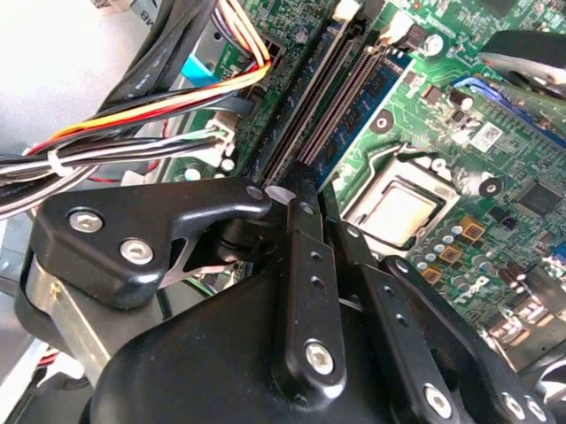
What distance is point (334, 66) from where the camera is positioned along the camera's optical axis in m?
0.149

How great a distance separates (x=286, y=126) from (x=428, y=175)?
84 millimetres

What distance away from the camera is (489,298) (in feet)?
0.774

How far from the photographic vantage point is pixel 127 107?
11.2cm

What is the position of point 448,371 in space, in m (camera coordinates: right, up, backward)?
(0.044, -0.042, -0.093)

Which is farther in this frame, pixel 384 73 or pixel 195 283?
pixel 195 283

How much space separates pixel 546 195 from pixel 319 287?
0.174m

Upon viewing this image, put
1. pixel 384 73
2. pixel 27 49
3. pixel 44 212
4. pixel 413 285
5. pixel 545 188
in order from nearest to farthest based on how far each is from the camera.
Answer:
pixel 44 212
pixel 413 285
pixel 384 73
pixel 27 49
pixel 545 188

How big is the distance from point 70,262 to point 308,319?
0.162ft

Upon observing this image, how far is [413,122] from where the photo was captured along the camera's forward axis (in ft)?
0.560

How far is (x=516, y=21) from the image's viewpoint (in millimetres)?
148

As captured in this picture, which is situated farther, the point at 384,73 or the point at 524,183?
the point at 524,183

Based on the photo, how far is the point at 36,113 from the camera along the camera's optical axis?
0.182 m

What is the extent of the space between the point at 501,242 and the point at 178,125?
7.79 inches

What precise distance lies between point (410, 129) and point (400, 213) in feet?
0.150

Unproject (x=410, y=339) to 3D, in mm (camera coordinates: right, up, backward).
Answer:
(30, -30, -81)

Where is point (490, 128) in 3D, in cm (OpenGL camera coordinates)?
(10.3, 4.1, -17.3)

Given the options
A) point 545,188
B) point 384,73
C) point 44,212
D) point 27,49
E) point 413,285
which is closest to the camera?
point 44,212

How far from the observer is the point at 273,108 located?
0.538 feet

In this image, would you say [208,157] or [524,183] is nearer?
[208,157]

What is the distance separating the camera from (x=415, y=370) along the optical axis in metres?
0.072

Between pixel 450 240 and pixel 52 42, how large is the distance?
23.0 centimetres

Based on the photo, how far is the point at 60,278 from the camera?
0.233ft
